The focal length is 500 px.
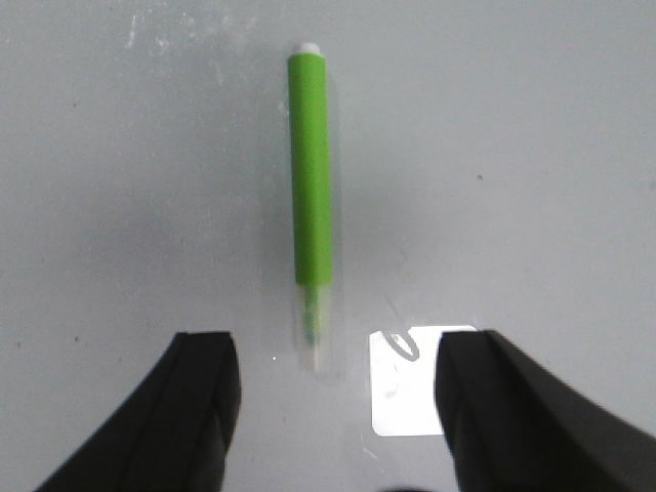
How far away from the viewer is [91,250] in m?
0.225

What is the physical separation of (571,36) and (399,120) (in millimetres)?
85

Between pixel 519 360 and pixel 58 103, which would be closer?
pixel 519 360

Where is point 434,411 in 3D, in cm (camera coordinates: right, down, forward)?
(4.9, 7.9, 22.6)

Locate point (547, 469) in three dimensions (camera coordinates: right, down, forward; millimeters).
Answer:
(33, 35, 75)

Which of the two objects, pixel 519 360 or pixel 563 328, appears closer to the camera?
pixel 519 360

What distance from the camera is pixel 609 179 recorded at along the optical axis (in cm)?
22.6

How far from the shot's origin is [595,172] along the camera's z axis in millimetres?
226

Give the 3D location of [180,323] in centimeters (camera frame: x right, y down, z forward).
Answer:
(-6.4, 4.0, 22.5)

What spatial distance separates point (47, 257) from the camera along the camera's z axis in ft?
0.738

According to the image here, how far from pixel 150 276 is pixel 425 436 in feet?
0.466

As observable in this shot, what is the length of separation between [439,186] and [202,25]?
12.7 cm

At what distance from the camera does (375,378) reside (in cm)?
22.6

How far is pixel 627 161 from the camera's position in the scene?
22.6 centimetres

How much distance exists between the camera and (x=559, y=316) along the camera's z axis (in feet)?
0.742

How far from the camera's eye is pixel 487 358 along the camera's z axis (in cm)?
10.1

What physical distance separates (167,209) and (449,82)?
0.138 metres

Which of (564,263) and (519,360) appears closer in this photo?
(519,360)

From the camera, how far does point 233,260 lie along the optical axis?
0.740 ft

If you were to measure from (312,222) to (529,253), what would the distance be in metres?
0.098

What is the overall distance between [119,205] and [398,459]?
0.168 metres
